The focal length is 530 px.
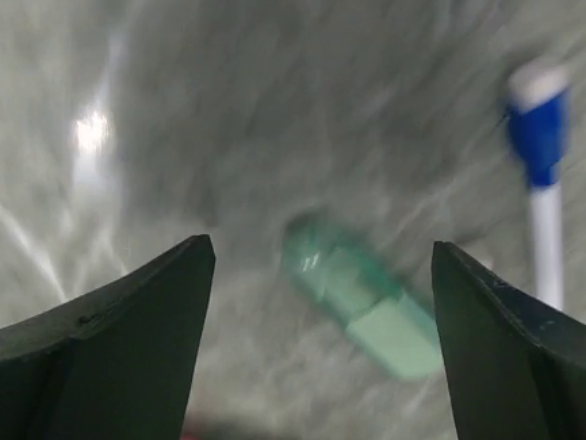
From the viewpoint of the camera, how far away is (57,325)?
89 mm

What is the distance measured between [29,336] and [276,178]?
0.084 meters

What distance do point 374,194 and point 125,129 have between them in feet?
0.242

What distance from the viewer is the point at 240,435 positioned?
23.3cm

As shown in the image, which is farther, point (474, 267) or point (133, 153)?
point (133, 153)

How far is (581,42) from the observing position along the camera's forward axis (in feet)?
0.456

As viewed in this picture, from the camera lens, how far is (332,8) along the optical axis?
0.126m

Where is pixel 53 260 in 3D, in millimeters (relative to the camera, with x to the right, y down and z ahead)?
(-70, 12, 163)

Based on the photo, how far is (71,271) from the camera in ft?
0.546

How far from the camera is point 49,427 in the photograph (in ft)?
0.240

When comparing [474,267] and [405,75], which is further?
[405,75]

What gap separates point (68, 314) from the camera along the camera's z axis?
0.094 meters

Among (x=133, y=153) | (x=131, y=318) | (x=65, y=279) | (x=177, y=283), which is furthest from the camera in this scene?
(x=65, y=279)

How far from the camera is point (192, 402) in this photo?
215mm

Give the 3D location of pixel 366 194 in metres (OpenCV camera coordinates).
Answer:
(0.023, -0.008, 0.163)

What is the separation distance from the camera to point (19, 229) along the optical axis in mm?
155

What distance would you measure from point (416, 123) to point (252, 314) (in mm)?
87

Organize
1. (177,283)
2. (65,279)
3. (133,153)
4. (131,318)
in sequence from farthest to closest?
1. (65,279)
2. (133,153)
3. (177,283)
4. (131,318)

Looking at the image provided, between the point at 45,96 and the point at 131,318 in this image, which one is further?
the point at 45,96

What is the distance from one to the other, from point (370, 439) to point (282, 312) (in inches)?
4.04

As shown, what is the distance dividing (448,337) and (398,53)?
0.240 feet

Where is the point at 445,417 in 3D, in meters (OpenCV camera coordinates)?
(0.073, 0.094, 0.251)
